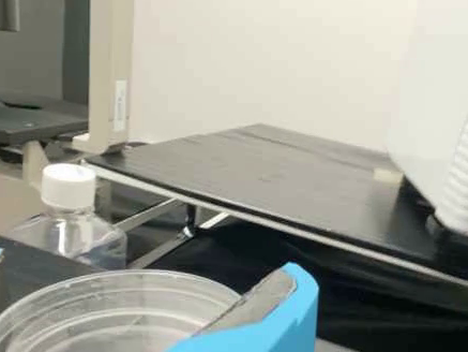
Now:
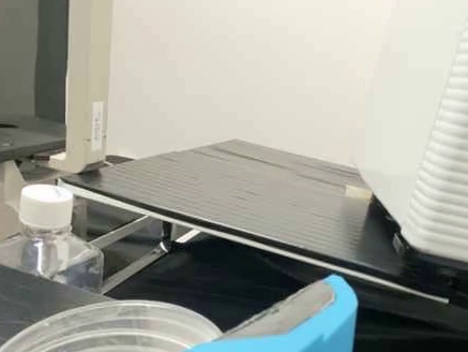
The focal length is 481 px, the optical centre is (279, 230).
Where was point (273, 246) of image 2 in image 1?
[299, 228]
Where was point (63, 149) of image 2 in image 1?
[86, 130]
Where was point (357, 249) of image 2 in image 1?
[387, 232]
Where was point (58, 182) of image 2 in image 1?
[81, 163]
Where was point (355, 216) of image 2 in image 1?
[384, 199]
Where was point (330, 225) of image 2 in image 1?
[358, 209]
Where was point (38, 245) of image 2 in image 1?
[60, 225]
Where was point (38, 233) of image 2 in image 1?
[60, 213]
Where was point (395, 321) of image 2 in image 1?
[425, 310]
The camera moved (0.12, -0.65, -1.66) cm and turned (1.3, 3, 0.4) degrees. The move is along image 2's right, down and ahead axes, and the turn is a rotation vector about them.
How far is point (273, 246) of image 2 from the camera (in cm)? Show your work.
Match in image 1: (299, 228)
Lens distortion: small
With the camera's turn undone = (299, 228) rotated by (-1.3, -3, -0.4) degrees = (274, 239)
Disparity in y = 239 − 246 = -7 px, too small to triangulate
Estimated depth ≈ 44.4 cm
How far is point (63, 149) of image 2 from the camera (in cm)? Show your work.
Match in image 1: (86, 130)
Lens distortion: small
With the camera's turn undone = (86, 130) rotated by (-1.3, -3, -0.4) degrees = (56, 141)
Disparity in y = 141 − 149 = -8 px, too small to triangulate
Estimated depth ≈ 54.4 cm
